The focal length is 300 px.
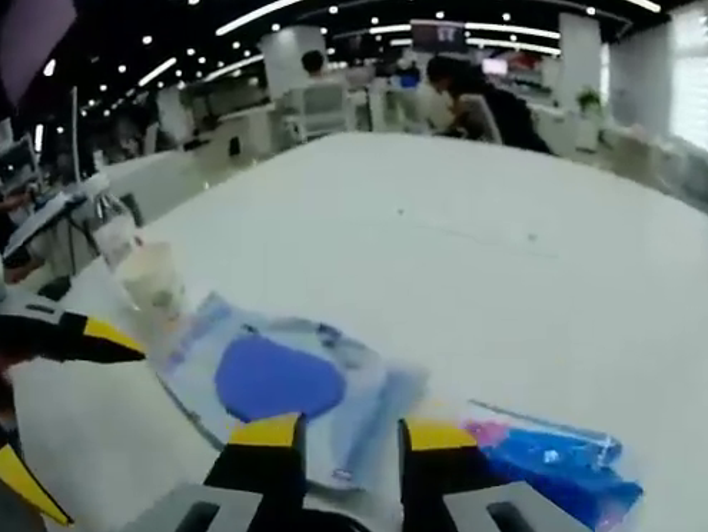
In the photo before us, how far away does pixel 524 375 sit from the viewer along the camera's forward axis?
0.20 meters

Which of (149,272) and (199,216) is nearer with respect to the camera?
(149,272)

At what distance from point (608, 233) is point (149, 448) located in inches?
24.70

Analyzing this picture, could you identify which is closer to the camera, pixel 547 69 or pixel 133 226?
pixel 133 226

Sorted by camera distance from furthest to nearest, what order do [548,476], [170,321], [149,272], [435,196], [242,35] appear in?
[242,35]
[435,196]
[170,321]
[149,272]
[548,476]

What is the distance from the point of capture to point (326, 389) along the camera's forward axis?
7.83 inches

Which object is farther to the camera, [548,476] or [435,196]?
[435,196]

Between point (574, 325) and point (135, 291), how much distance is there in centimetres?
41.3

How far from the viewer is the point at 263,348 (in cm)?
23.7

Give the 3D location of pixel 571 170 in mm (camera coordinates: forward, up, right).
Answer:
(619, 259, 567)

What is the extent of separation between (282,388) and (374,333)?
0.09 meters

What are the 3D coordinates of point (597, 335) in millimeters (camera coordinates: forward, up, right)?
(211, -60, 228)

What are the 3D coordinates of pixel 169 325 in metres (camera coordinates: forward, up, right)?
(0.268, -0.058, -0.190)

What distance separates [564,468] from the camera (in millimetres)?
108

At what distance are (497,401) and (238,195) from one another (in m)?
0.60

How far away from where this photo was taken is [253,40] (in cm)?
402.1

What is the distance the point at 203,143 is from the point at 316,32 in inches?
109.39

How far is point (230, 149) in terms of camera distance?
432.9cm

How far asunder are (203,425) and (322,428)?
0.09 metres

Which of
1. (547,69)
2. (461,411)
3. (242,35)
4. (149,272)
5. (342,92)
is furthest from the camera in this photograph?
(242,35)

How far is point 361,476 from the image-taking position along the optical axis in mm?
133

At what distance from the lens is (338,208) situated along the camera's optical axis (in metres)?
0.48

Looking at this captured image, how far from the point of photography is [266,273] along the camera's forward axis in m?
0.34
